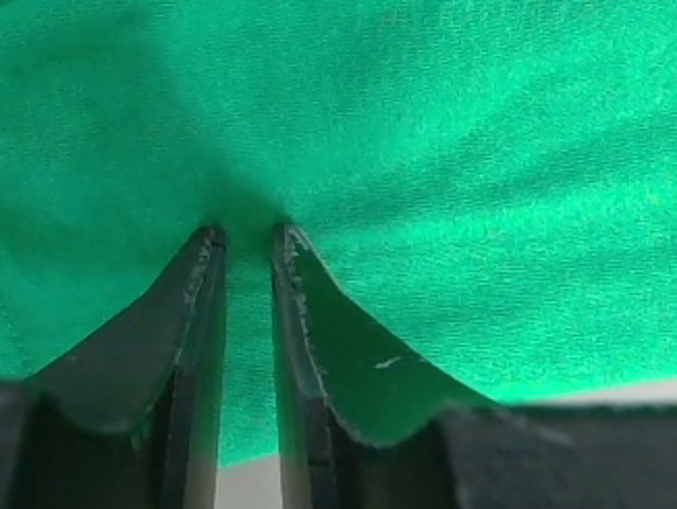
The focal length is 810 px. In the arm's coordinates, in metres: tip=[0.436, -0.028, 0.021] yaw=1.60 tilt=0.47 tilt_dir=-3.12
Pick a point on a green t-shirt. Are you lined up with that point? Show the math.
Green t-shirt: pixel (397, 17)
Where the gripper would land: (246, 247)
Error right in the image ≈ 0.024 m
Error up in the image ≈ 0.044 m
Image right, in the arm's axes = (cos(yaw), sin(yaw)) = (cos(1.60), sin(1.60)) = (-0.029, 1.000)
Image up, in the arm's axes = (-sin(yaw), cos(yaw)) = (-1.000, -0.029)
Move = error right · image right + error up · image up = 0.024 · (-0.029, 1.000) + 0.044 · (-1.000, -0.029) = (-0.045, 0.023) m
Target = tip + move = (0.436, -0.028) + (-0.045, 0.023) = (0.391, -0.005) m
Length of the move = √((-0.045)² + 0.023²) = 0.051 m
Lined up (within 0.02 m)? 0.051 ≥ 0.02, so no
